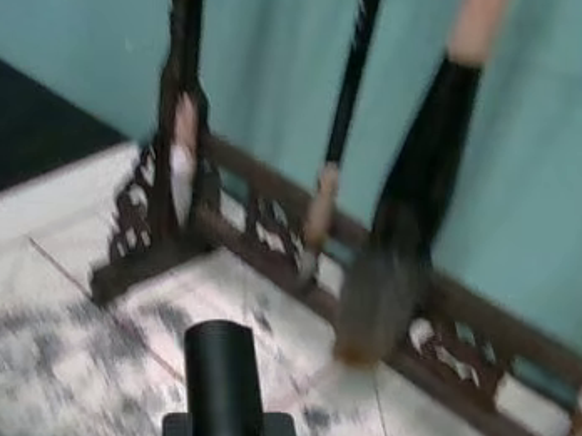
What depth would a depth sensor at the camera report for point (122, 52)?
20.0 inches
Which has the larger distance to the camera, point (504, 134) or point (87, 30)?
point (87, 30)
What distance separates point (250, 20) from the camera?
16.5 inches
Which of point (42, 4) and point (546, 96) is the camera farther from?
point (42, 4)
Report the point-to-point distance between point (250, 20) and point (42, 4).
9.3 inches
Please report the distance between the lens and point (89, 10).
20.2 inches
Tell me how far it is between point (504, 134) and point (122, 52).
11.8 inches
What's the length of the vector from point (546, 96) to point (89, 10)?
13.9 inches
